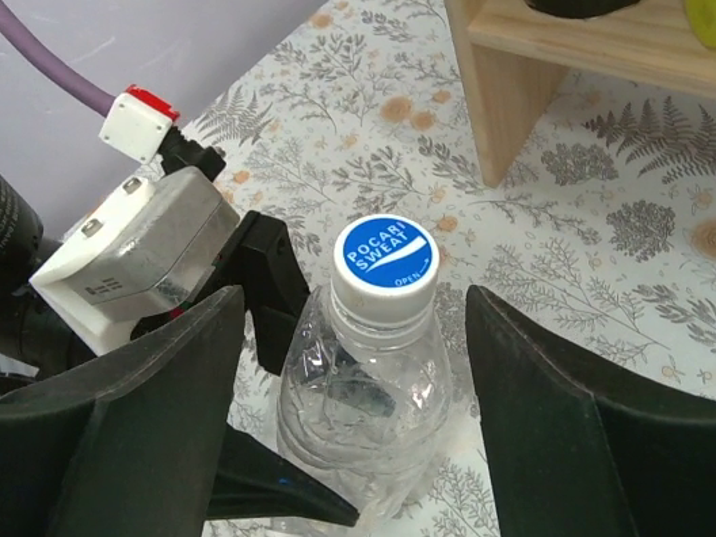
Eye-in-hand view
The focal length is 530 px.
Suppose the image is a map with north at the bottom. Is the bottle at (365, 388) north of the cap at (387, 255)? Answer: yes
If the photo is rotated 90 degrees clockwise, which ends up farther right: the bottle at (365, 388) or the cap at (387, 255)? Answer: the cap
